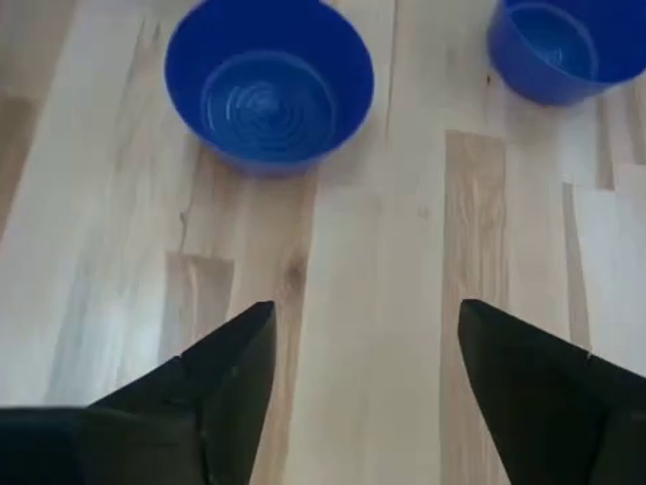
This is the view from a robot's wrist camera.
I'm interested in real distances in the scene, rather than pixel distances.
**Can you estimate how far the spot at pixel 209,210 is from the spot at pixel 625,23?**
approximately 341 mm

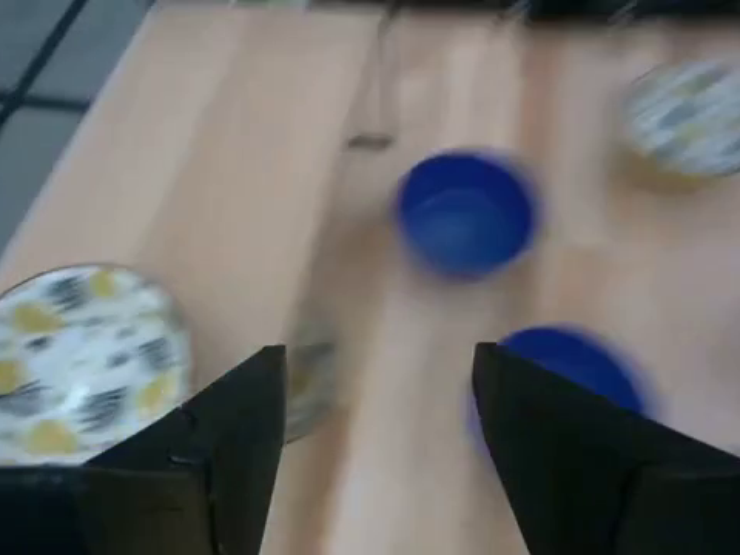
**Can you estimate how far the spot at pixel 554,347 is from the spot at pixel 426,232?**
approximately 156 mm

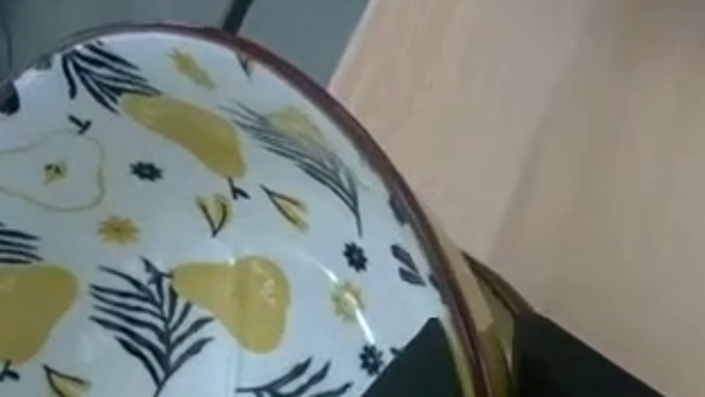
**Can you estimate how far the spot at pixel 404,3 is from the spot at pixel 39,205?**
approximately 165 mm

